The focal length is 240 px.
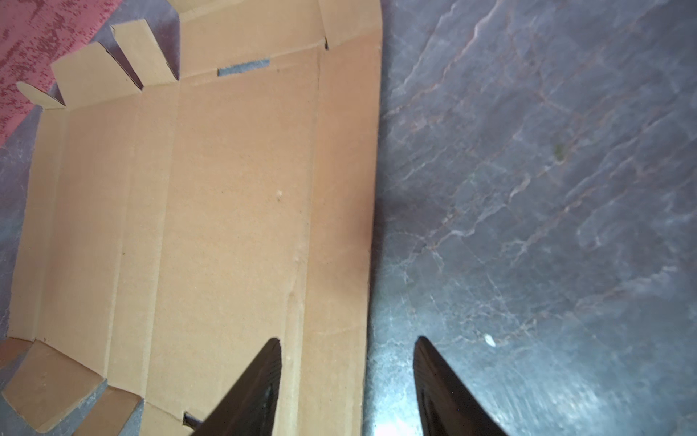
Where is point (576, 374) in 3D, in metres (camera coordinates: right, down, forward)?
(0.110, 0.072, 0.116)

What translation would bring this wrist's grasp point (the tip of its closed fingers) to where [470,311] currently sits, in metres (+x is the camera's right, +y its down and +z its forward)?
(0.070, 0.001, 0.040)

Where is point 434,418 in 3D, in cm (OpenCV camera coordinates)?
(2.9, 6.2, 7.8)

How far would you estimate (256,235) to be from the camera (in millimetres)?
190

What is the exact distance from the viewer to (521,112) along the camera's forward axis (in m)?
0.133

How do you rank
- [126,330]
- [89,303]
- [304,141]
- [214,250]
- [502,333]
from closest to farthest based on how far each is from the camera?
[502,333] → [304,141] → [214,250] → [126,330] → [89,303]

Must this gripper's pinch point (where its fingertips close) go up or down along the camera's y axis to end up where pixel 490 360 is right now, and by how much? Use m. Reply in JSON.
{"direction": "down", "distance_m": 0.023}

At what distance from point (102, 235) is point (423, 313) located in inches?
13.14

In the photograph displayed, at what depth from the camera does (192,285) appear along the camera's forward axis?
207 millimetres

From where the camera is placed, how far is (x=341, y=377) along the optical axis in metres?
0.156

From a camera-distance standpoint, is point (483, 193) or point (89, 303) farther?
point (89, 303)

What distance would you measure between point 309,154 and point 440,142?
9.0cm

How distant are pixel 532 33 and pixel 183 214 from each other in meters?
0.280

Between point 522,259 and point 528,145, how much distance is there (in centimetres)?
5.7

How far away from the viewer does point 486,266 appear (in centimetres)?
13.3

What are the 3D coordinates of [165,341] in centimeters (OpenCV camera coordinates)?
(-15.5, 10.6, 21.2)

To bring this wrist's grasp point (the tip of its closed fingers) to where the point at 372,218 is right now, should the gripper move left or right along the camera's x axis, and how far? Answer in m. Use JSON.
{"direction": "right", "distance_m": 0.019}

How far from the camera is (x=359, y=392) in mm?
151

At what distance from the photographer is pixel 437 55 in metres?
0.152

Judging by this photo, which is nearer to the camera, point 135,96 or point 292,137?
point 292,137

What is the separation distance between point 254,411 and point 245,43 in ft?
0.807

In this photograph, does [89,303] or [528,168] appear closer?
[528,168]

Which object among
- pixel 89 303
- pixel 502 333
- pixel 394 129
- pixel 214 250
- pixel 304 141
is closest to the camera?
pixel 502 333

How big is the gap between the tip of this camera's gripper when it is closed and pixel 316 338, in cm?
7.8

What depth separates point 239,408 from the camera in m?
0.063

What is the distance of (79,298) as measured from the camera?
270 mm

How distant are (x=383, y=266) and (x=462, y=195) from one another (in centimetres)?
6.1
